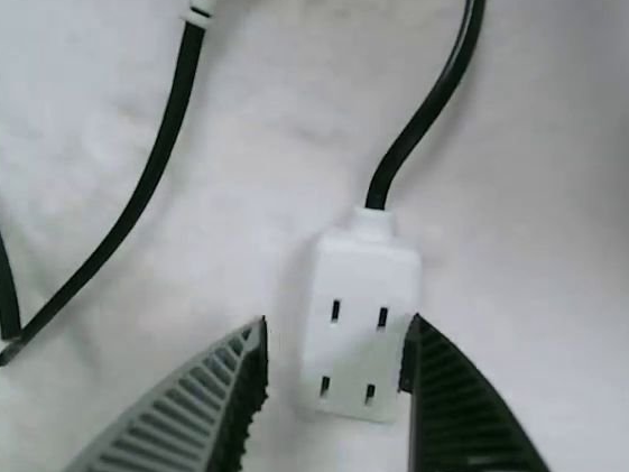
- distance the surface at (83, 426) to the surface at (249, 201): 9.7 centimetres
- depth reading for the surface at (549, 64): 12.5 centimetres
- the surface at (358, 172) distance from viewpoint: 13.6 centimetres
- distance camera to the surface at (6, 407): 16.8 centimetres
- the surface at (249, 201) z distance from camera: 14.1 centimetres
- the surface at (83, 426) z distance from camera: 16.6 centimetres
